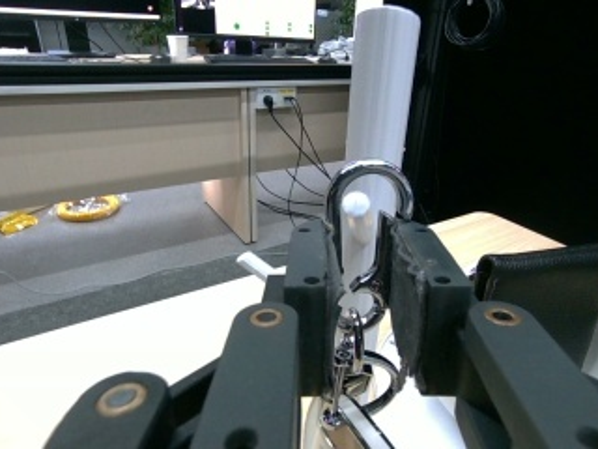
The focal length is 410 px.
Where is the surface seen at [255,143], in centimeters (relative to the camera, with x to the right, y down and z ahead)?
(-18.3, -34.4, 173.7)

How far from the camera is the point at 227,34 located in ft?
6.520

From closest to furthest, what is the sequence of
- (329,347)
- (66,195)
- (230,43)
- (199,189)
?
(329,347), (66,195), (230,43), (199,189)

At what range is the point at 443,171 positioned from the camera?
1.402 meters

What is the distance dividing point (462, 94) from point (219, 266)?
1.269 meters

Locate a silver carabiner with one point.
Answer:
(370, 193)

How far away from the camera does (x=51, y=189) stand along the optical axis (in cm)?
146.1

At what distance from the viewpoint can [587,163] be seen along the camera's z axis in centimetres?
98.2

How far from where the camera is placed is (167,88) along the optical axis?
1.380 m

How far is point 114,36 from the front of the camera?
2463mm

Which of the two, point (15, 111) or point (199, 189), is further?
point (199, 189)

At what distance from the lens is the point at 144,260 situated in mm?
1943

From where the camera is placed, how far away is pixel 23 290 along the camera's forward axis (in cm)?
170.4

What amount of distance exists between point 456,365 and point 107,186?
164.7cm

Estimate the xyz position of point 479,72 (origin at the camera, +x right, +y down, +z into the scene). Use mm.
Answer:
(551, -466, 1199)

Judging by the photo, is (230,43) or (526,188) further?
(230,43)

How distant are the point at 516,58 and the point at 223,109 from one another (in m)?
1.046

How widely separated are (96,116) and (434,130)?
115.8cm
